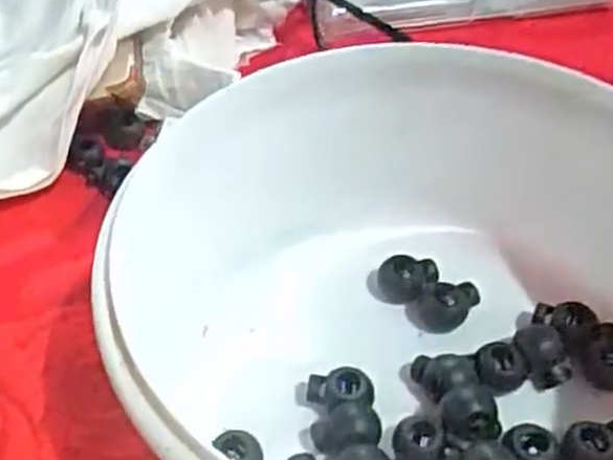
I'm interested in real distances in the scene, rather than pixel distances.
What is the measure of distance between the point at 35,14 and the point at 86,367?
0.158 meters

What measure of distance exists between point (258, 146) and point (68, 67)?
110mm

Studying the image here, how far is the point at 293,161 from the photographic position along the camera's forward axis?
0.930 ft

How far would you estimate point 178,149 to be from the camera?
0.257 meters

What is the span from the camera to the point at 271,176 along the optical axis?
0.284 meters

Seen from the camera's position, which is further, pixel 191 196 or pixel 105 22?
pixel 105 22

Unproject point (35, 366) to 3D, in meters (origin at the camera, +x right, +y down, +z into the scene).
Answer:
(-0.091, 0.046, 0.273)

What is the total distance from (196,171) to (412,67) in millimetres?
76

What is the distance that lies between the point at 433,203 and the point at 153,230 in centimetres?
10.1

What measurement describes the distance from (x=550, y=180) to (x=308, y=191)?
0.078 metres

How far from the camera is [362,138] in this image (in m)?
0.287

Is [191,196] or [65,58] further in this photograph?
[65,58]

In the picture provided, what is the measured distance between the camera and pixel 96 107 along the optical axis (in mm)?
335

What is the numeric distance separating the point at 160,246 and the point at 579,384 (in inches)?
5.43

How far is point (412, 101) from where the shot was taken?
0.280m

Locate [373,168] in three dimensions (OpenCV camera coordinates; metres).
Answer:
(0.022, -0.022, 0.296)

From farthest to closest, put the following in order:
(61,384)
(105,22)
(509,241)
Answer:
(105,22) → (509,241) → (61,384)

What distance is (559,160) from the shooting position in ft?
0.901

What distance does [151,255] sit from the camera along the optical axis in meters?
0.275

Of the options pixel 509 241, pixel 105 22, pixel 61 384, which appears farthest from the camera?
pixel 105 22

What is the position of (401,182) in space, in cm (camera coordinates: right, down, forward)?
(3.3, -1.7, 30.1)

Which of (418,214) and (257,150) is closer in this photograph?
(257,150)

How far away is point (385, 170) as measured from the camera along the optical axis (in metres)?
0.297
